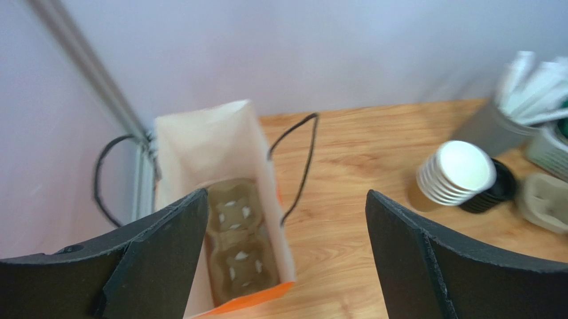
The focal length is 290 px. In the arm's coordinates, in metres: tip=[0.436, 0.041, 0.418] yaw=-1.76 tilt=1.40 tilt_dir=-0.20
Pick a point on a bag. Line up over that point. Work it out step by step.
Bag: pixel (207, 146)
Where the gripper would land: (274, 289)
Gap right in the picture: about -0.104 m
Gap up in the picture: about 0.167 m
Picture right, in the arm's axes = (cos(yaw), sin(yaw)) = (cos(-1.76), sin(-1.76)) = (-0.188, -0.982)
Picture up, in the arm's axes = (-sin(yaw), cos(yaw)) = (0.982, -0.188)
Move = gap right * picture right + gap up * picture up = -0.104 * (-0.188, -0.982) + 0.167 * (0.982, -0.188) = (0.184, 0.071) m
New position = tip + move = (0.436, 0.041) + (0.184, 0.071) = (0.620, 0.112) m
Length of the move = sqrt(0.184^2 + 0.071^2) = 0.197 m
Lined up before the move (within 0.02 m)? 0.197 >= 0.02, so no
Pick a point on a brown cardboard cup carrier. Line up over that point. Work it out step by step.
Brown cardboard cup carrier: pixel (237, 249)
Where the gripper would land: (274, 289)
Gap right in the picture: about -0.064 m
Gap up in the picture: about 0.054 m
Picture right, in the arm's axes = (cos(yaw), sin(yaw)) = (cos(-1.76), sin(-1.76)) = (-0.188, -0.982)
Picture up, in the arm's axes = (-sin(yaw), cos(yaw)) = (0.982, -0.188)
Move = gap right * picture right + gap up * picture up = -0.064 * (-0.188, -0.982) + 0.054 * (0.982, -0.188) = (0.065, 0.053) m
New position = tip + move = (0.436, 0.041) + (0.065, 0.053) = (0.501, 0.094) m
Length of the move = sqrt(0.065^2 + 0.053^2) = 0.084 m
Lined up before the move (within 0.02 m)? 0.084 >= 0.02, so no
